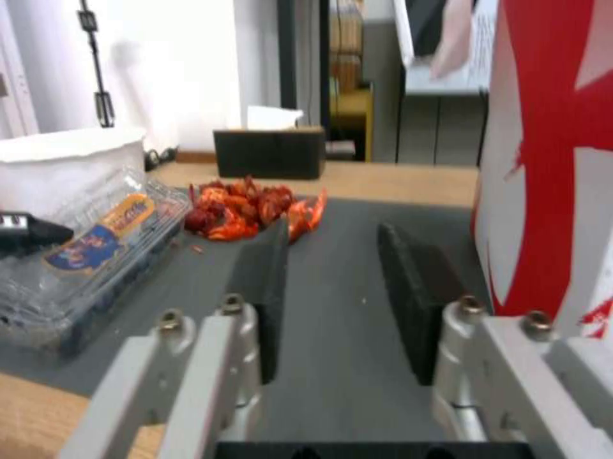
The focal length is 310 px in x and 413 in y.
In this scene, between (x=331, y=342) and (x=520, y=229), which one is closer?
(x=520, y=229)

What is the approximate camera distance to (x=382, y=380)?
225 millimetres

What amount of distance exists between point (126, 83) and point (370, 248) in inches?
33.18

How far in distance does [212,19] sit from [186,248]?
0.556 m

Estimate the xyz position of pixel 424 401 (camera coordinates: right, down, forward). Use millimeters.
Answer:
(81, 87, 210)

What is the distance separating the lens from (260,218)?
1.454ft

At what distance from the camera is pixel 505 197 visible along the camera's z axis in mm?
223

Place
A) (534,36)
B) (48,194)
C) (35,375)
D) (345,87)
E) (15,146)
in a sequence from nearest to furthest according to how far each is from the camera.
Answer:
(534,36) < (35,375) < (48,194) < (15,146) < (345,87)

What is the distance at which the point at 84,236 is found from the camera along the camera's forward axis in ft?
1.047

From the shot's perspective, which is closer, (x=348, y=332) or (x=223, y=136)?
(x=348, y=332)

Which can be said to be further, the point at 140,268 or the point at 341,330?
the point at 140,268

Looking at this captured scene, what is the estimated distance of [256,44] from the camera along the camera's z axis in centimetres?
88.1

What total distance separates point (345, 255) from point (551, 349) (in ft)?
1.004

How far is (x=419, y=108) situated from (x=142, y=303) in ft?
8.584

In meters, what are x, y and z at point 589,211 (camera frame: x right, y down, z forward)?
(0.125, -0.007, 0.134)

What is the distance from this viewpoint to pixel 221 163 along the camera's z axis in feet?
2.244

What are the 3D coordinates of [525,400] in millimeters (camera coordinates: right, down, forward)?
(43, 25, 60)

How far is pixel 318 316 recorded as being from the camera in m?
0.288

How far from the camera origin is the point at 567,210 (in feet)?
0.485

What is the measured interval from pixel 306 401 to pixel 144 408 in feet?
0.527

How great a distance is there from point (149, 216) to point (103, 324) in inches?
4.81

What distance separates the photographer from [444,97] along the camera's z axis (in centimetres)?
246.5

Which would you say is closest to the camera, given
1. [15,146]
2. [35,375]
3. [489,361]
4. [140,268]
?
[489,361]
